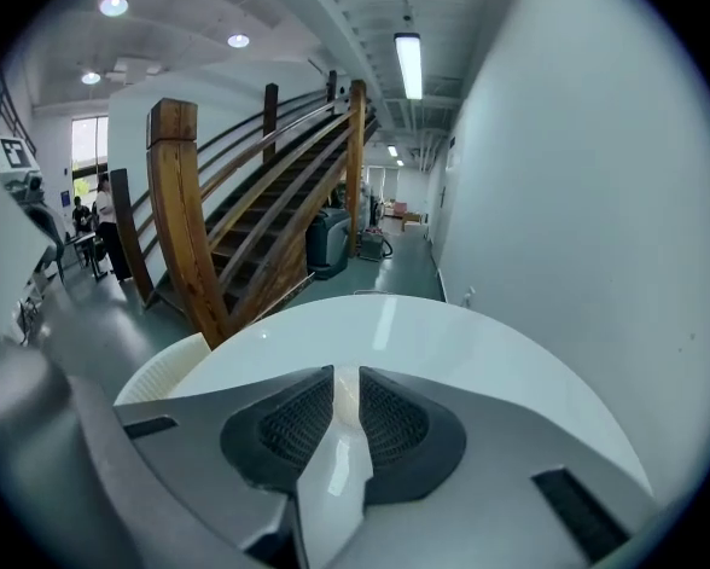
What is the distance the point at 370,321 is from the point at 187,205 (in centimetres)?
74.0

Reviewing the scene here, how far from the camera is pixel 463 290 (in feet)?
3.96

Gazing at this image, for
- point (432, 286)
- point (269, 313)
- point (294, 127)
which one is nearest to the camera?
point (294, 127)

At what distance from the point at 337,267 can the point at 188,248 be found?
5.188ft

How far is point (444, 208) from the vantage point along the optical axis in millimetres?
2374

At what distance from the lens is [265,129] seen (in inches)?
80.46

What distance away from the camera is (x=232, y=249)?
1362 mm

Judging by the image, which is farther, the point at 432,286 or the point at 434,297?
the point at 432,286

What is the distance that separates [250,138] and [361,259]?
2349 millimetres

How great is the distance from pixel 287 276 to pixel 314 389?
1.50 metres

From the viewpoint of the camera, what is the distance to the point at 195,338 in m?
0.28

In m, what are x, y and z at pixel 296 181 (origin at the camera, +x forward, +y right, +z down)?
(1.156, -0.411, -0.727)

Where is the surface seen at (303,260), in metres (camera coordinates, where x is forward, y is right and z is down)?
(1.662, -0.479, -0.226)

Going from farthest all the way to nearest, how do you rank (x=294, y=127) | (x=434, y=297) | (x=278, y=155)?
(x=278, y=155) → (x=434, y=297) → (x=294, y=127)

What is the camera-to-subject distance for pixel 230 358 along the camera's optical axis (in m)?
0.19

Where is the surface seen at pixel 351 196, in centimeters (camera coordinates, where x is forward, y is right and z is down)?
(220.1, -3.4, -112.7)

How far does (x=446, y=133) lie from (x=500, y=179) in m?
3.03

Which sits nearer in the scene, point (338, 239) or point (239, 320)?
point (239, 320)

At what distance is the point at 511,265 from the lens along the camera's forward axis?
0.64m

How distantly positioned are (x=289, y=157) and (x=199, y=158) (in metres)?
1.46

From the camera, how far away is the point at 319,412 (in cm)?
8.9

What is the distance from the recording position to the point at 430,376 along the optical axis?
192 mm
